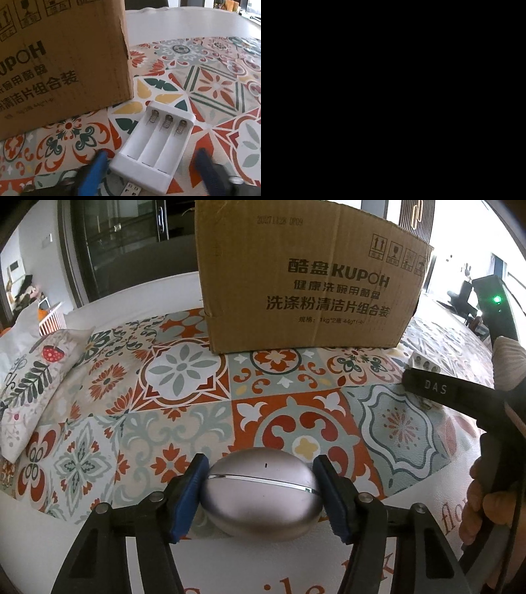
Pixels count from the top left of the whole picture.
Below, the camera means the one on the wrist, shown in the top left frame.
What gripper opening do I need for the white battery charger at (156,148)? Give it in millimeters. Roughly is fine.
46 millimeters

